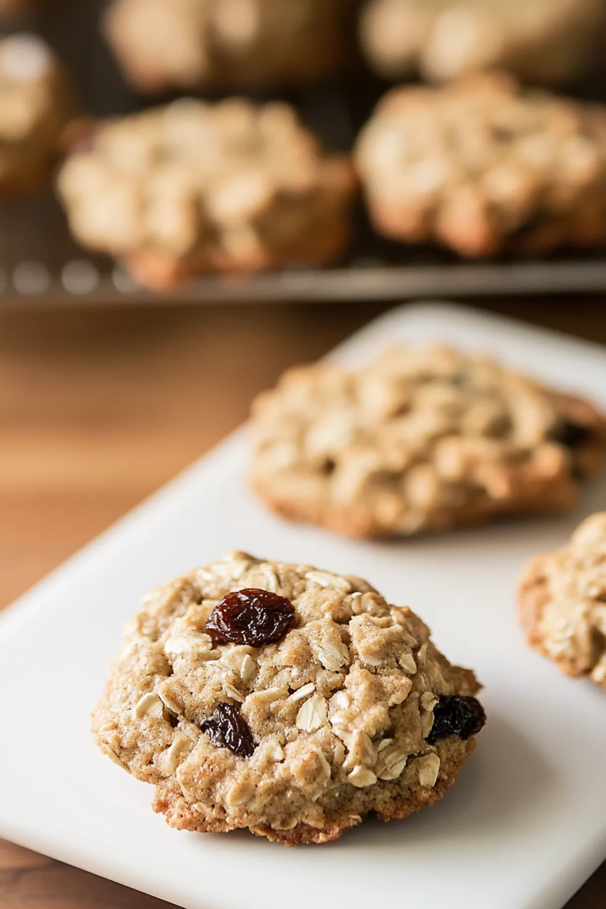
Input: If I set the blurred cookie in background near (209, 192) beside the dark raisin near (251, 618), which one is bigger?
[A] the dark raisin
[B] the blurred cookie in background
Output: B
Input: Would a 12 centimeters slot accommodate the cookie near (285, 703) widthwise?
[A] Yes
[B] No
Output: A
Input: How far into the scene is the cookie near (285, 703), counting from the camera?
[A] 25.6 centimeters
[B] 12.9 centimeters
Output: A
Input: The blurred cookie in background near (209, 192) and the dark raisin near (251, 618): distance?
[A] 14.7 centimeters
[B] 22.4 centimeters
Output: A
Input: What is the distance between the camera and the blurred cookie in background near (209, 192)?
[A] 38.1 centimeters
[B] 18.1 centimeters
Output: A
